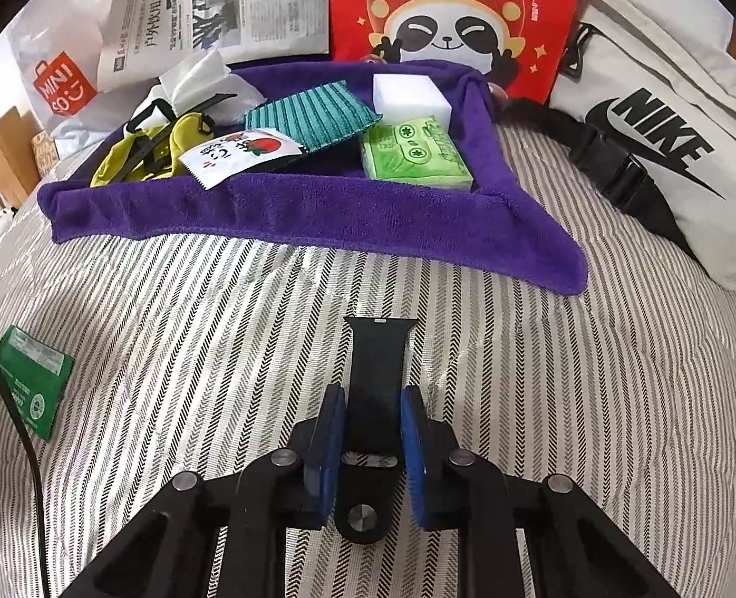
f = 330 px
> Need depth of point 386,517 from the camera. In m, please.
0.10m or so.
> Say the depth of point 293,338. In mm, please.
139mm from the camera.
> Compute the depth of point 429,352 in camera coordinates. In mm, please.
About 135mm.
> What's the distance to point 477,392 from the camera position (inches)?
Roughly 5in from the viewpoint.
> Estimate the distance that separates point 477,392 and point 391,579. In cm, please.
About 8cm, straight-line.
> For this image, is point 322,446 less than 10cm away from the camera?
Yes.
